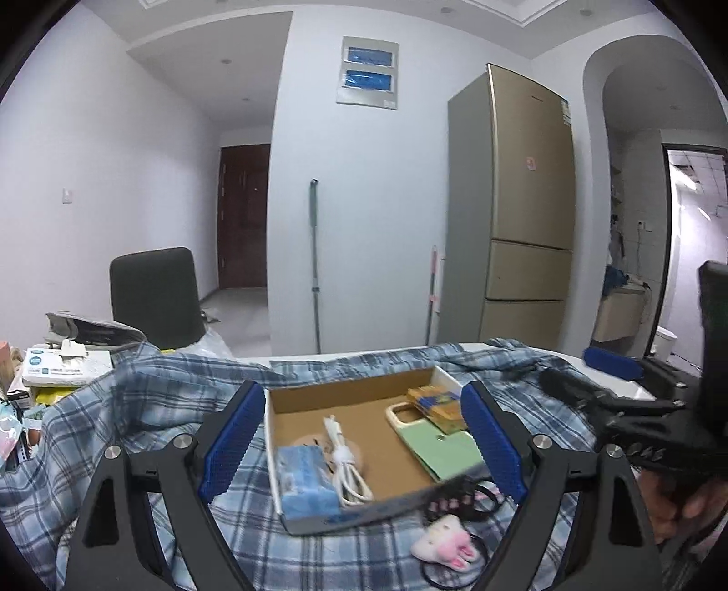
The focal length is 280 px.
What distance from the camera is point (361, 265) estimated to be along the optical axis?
57.05 inches

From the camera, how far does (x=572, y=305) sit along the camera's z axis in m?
1.283

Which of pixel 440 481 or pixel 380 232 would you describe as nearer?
pixel 440 481

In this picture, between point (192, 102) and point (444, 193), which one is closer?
point (444, 193)

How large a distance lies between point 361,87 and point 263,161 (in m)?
2.832

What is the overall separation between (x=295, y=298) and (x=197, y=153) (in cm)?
270.5

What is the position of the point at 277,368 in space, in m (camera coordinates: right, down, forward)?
(-0.140, 0.099, 0.431)

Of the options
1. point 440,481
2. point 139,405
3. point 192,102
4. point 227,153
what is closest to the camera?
point 440,481

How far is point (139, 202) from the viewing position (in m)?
1.622

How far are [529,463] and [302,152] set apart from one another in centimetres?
148.5

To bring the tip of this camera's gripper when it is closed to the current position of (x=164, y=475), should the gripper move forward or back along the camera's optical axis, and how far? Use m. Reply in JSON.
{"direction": "back", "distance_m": 0.080}

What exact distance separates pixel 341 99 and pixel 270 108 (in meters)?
2.255

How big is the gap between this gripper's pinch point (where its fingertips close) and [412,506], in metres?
0.158

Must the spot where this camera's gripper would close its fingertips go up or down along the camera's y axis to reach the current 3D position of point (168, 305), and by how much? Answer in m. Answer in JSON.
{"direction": "up", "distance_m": 0.039}

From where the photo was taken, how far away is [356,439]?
11.66 inches

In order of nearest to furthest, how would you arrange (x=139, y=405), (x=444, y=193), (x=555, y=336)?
(x=139, y=405) < (x=555, y=336) < (x=444, y=193)

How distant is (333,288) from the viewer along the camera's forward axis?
4.770ft

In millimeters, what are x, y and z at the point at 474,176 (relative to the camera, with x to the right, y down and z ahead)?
(500, -590, 1097)

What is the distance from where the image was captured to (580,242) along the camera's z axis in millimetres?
1221

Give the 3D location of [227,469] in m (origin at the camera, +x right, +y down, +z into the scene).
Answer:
(-0.043, 0.052, 0.070)

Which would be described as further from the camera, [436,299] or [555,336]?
[436,299]

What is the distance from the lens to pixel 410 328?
5.216ft

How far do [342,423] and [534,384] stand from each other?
12.54 inches

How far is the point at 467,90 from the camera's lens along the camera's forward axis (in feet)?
3.269

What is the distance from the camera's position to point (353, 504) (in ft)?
0.579

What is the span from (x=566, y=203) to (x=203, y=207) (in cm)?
373.5

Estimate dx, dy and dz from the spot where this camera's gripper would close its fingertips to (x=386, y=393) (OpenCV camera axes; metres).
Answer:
(0.032, 0.086, 0.244)
